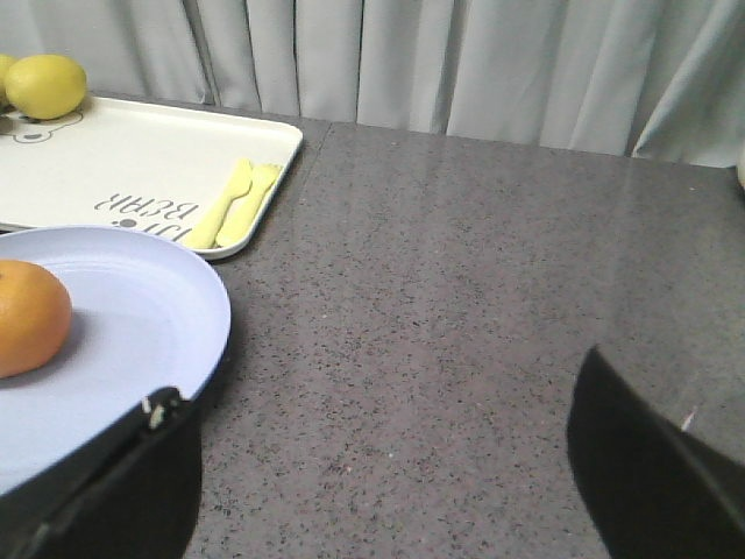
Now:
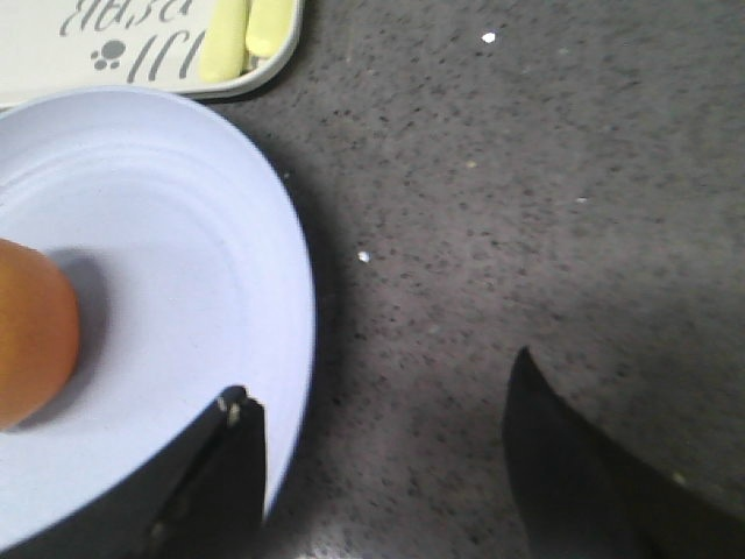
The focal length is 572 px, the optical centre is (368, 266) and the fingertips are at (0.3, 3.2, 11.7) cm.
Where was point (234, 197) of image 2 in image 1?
[188, 297]
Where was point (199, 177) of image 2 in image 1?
[167, 286]
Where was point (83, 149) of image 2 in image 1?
[92, 260]
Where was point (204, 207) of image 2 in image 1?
[164, 302]
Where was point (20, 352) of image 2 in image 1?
[32, 331]
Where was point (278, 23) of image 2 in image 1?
[237, 235]
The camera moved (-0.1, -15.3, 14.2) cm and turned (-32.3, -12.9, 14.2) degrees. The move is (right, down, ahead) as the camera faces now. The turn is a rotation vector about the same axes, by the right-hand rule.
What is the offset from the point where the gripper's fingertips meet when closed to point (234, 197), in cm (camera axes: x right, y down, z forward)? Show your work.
Same point in image 1: (188, 297)
Lens distortion: small
With the camera's turn undone = (188, 297) rotated by (32.3, 12.9, -14.2) degrees = (283, -11)
Parallax in y = -11 − 197 = -208 px
Pixels from centre = -11 − 266 = -277 px
Depth = (focal length × move down − pixels from centre × move ahead) ÷ parallax = (572 × (-15.3) − (-277) × 14.2) ÷ (-208) = (-8751.6 − (-3933.4)) ÷ (-208) = -4818.2 ÷ (-208) = 23.2 cm
Right of the camera = (x − centre x) × depth ÷ focal length = (234 − 368) × 23.2 ÷ 572 = -5.4 cm
Down from the camera = (y − centre y) × depth ÷ focal length = (197 − 266) × 23.2 ÷ 572 = -2.8 cm
From the fingertips = (right, down, depth) − fingertips = (-5.4, -2.8, 23.2) − (0.3, 3.2, 11.7) = (-5.7, -6.0, 11.5) cm
Between the fingers? no
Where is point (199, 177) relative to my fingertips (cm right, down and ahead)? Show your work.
Same point in image 1: (167, 286)
Lens distortion: small
With the camera's turn undone = (167, 286) rotated by (32.3, 12.9, -14.2) degrees = (258, -17)
Parallax in y = -17 − 177 = -194 px
Pixels from centre = -17 − 266 = -283 px
Depth = (focal length × move down − pixels from centre × move ahead) ÷ parallax = (572 × (-15.3) − (-283) × 14.2) ÷ (-194) = (-8751.6 − (-4018.6)) ÷ (-194) = -4733 ÷ (-194) = 24.4 cm
Right of the camera = (x − centre x) × depth ÷ focal length = (199 − 368) × 24.4 ÷ 572 = -7.2 cm
Down from the camera = (y − centre y) × depth ÷ focal length = (177 − 266) × 24.4 ÷ 572 = -3.8 cm
From the fingertips = (right, down, depth) − fingertips = (-7.2, -3.8, 24.4) − (0.3, 3.2, 11.7) = (-7.5, -7.0, 12.7) cm
Between the fingers? no
